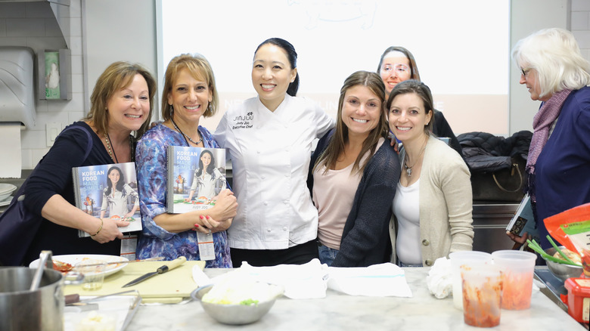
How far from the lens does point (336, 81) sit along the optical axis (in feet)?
12.0

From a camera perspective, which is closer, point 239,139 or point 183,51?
point 239,139

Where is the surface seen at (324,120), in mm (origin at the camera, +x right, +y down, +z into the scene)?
(141, -213, 2436)

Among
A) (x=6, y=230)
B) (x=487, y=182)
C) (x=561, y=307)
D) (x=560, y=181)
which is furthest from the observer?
(x=487, y=182)

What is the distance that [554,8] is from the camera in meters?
3.62

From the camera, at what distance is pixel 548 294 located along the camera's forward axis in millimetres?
1409

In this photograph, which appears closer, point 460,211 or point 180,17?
point 460,211

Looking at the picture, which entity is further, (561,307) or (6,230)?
(6,230)

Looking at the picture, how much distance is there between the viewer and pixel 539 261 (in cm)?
228

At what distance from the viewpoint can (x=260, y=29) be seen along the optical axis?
3.57 metres

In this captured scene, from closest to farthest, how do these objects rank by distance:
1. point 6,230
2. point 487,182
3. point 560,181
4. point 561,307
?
point 561,307, point 6,230, point 560,181, point 487,182

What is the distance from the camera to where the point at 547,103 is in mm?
2277

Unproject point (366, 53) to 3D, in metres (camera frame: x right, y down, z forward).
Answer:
(0.50, -0.79, 3.62)

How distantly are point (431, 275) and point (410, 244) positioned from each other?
2.20 feet

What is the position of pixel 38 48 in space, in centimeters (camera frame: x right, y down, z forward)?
(-172, -78, 346)

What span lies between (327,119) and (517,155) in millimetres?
1433

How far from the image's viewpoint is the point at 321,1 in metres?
3.59

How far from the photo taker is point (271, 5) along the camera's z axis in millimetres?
3564

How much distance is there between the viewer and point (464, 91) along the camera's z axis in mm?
3678

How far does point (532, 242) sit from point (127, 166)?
1.36 meters

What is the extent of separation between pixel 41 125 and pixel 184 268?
8.09ft

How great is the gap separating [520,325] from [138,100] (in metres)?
1.47

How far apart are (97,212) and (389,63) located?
1.70 meters
